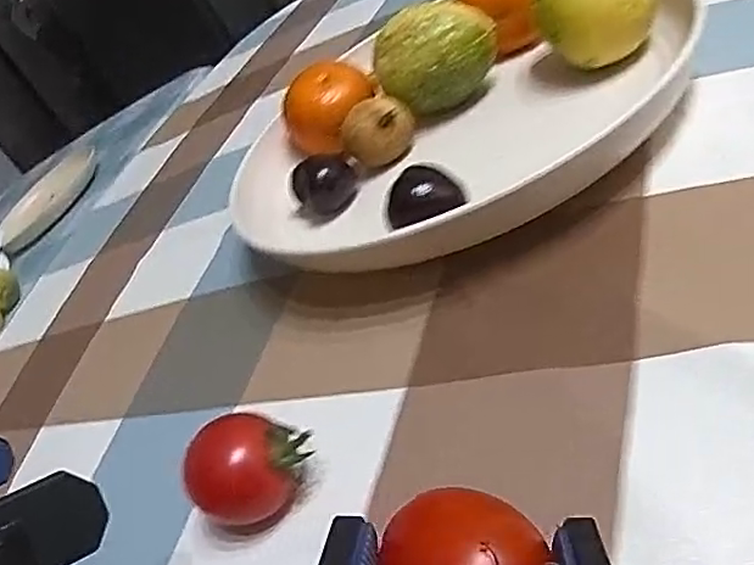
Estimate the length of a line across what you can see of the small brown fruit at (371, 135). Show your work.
Real span ≈ 2.9 cm
Edges: (345, 148), (412, 115)
Span in the image = sqrt((412 - 345)^2 + (148 - 115)^2) = 75 px
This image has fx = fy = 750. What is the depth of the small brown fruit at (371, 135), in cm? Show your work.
Distance = focal length * real span / span in the image = 750 * 2.9 / 75 = 29.0 cm
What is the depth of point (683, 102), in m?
0.239
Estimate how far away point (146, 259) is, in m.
0.361
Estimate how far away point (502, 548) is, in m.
0.116
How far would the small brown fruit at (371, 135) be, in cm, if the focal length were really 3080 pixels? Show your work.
Distance = focal length * real span / span in the image = 3080 * 2.9 / 75 = 119.1 cm
